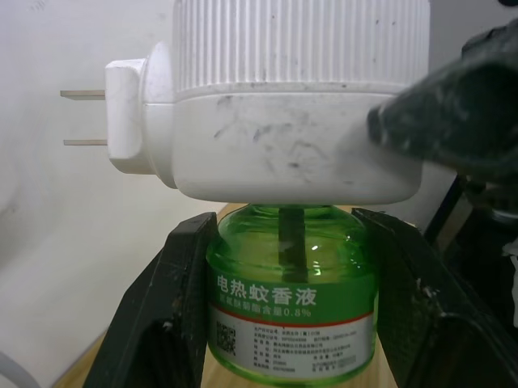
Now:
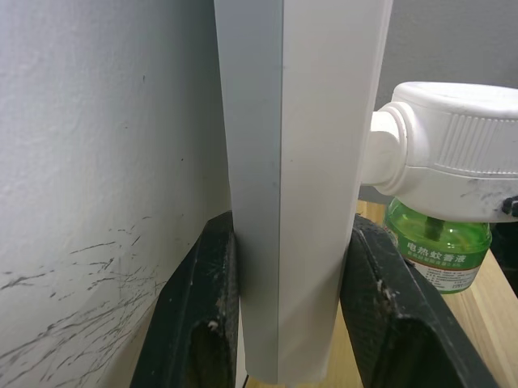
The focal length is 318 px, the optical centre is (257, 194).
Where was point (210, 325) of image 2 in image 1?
on the gripper
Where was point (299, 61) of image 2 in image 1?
out of view
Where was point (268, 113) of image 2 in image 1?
out of view
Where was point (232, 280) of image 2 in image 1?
on the gripper
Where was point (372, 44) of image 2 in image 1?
out of view
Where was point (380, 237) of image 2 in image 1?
on the gripper
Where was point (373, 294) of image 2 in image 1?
on the gripper
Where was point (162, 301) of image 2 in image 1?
on the gripper
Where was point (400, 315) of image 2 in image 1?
on the gripper
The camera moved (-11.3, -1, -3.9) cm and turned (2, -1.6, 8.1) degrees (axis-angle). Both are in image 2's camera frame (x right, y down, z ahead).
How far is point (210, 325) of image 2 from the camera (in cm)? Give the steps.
In image 1: it moves with the camera, so can't triangulate
Depth ≈ 5.8 cm
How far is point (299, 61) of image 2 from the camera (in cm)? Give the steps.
In image 1: out of view, so can't triangulate
Depth ≈ 5.8 cm
